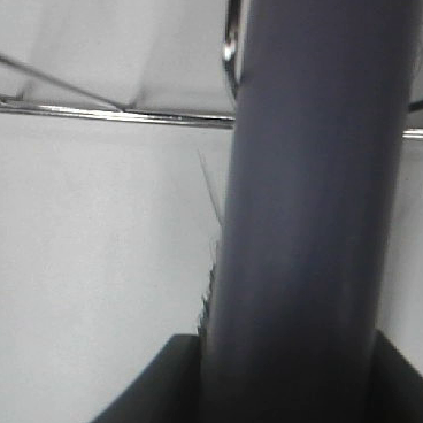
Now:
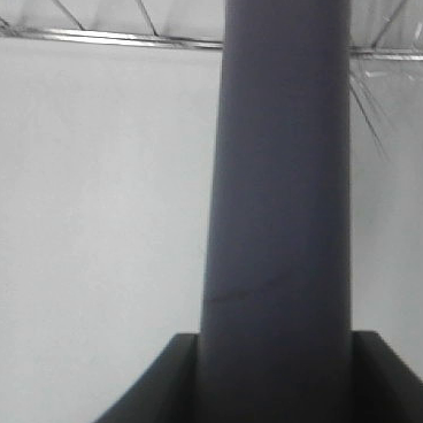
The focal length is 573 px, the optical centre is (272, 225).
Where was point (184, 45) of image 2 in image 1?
[173, 122]
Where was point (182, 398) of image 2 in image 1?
on the gripper
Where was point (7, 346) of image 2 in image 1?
out of view
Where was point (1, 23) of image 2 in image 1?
out of view
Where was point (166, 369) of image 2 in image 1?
on the gripper
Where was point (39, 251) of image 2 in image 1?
out of view
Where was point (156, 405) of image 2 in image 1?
on the gripper
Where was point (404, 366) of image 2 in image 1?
on the gripper
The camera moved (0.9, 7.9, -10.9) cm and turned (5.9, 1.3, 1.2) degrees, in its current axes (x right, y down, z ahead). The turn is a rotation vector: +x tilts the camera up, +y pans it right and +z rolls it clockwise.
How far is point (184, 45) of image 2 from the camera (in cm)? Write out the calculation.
Match in image 1: (173, 122)
Lens distortion: small
With the camera's turn undone = (173, 122) rotated by (-5.9, -1.3, -1.2) degrees = (159, 184)
Disparity in y = 184 − 45 = 139 px
Pixels from centre = 184 − 225 = -41 px
Depth = (focal length × move down − pixels from centre × move ahead) ÷ disparity = (573 × 7.9 − (-41) × (-10.9)) ÷ 139 = (4526.7 − 446.9) ÷ 139 = 4079.8 ÷ 139 = 29.4 cm
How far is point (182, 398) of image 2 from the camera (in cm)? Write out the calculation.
Match in image 1: it moves with the camera, so can't triangulate
Depth by eye ≈ 9.6 cm
